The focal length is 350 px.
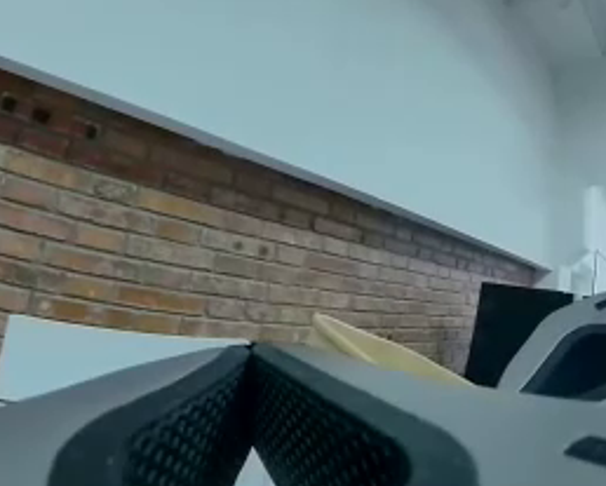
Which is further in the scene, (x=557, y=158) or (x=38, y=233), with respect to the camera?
(x=557, y=158)

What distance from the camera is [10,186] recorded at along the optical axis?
23.01 inches

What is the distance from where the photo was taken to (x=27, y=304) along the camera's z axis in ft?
2.076

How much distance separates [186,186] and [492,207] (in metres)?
1.598

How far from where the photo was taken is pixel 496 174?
6.021 feet

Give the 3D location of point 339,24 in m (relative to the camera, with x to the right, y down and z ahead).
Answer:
(0.137, -0.685, 1.000)

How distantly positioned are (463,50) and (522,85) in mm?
973

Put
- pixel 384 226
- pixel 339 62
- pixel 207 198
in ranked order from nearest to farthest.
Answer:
pixel 207 198
pixel 339 62
pixel 384 226

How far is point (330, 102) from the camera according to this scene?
99.2 centimetres

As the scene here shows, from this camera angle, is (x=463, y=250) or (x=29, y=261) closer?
(x=29, y=261)

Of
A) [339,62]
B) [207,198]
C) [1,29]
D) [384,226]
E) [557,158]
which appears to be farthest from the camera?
[557,158]

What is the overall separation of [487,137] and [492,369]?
112.0cm

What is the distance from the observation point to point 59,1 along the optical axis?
494 millimetres

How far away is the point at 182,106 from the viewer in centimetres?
70.2

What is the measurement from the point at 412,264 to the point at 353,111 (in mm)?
752

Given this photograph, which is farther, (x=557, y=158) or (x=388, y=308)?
(x=557, y=158)

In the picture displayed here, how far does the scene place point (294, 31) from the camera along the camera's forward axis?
2.904 ft

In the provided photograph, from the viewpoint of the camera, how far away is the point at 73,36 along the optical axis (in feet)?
1.733

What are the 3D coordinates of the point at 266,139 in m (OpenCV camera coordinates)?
(-0.088, -0.258, 0.858)

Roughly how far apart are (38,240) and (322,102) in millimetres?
825

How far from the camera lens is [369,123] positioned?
43.82 inches

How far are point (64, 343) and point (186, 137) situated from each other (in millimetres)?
584

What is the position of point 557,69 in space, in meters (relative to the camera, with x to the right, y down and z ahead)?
(2.493, -1.519, 2.840)
